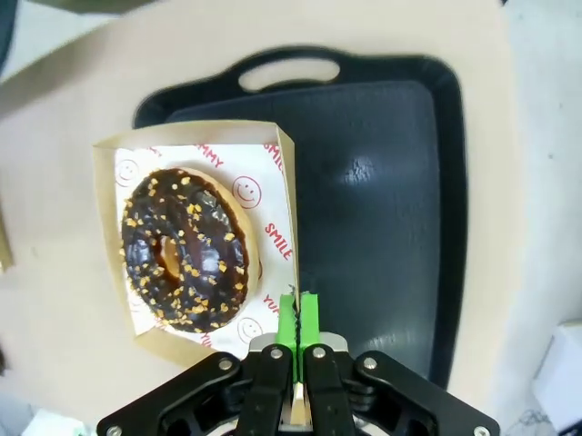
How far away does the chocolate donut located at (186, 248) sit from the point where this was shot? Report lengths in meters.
around 0.152 meters
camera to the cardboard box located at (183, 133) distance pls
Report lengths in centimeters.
around 14.8 centimeters
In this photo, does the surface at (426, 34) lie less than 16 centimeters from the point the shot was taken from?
no
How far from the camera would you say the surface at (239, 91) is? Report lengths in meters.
around 0.267 meters
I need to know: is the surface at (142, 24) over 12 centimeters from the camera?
yes
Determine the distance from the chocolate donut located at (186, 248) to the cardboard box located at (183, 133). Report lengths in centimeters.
around 5.5 centimeters
